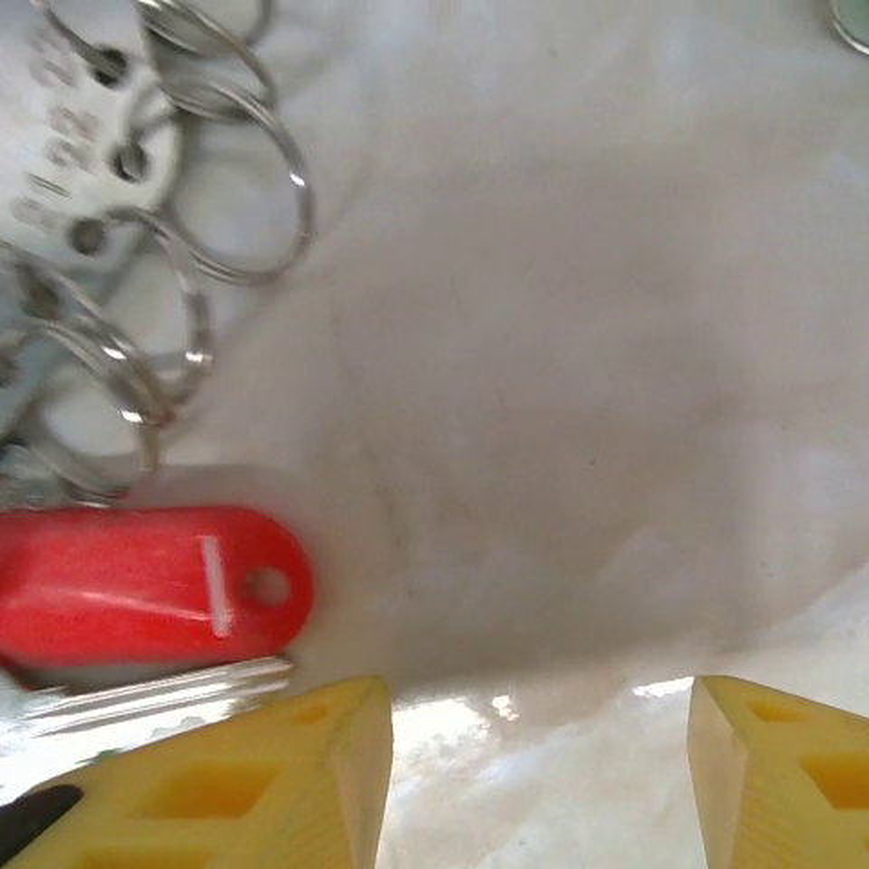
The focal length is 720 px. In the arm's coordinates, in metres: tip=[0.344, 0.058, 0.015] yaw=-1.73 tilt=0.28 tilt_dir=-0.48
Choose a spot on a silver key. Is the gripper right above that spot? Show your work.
Silver key: pixel (22, 737)
Going straight down, the gripper lands at: (534, 675)
Gap right in the image ≈ -0.070 m
Gap up in the image ≈ -0.005 m
Image right, in the arm's axes = (cos(yaw), sin(yaw)) = (cos(-1.73), sin(-1.73)) = (-0.159, -0.987)
Image up, in the arm's axes = (-sin(yaw), cos(yaw)) = (0.987, -0.159)
Move = gap right × image right + gap up × image up = -0.070 × (-0.159, -0.987) + (-0.005) × (0.987, -0.159) = (0.006, 0.070) m
Target = tip + move = (0.344, 0.058) + (0.006, 0.070) = (0.350, 0.128) m
Length of the move = √(0.006² + 0.070²) = 0.070 m
Lined up (within 0.02 m)? 0.070 ≥ 0.02, so no
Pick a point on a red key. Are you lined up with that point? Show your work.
Red key: pixel (187, 583)
Going straight down, the gripper lands at: (534, 675)
Gap right in the image ≈ -0.044 m
Gap up in the image ≈ 0.018 m
Image right, in the arm's axes = (cos(yaw), sin(yaw)) = (cos(-1.73), sin(-1.73)) = (-0.159, -0.987)
Image up, in the arm's axes = (-sin(yaw), cos(yaw)) = (0.987, -0.159)
Move = gap right × image right + gap up × image up = -0.044 × (-0.159, -0.987) + 0.018 × (0.987, -0.159) = (0.025, 0.041) m
Target = tip + move = (0.344, 0.058) + (0.025, 0.041) = (0.369, 0.099) m
Length of the move = √(0.025² + 0.041²) = 0.048 m
Lined up (within 0.02 m)? 0.048 ≥ 0.02, so no
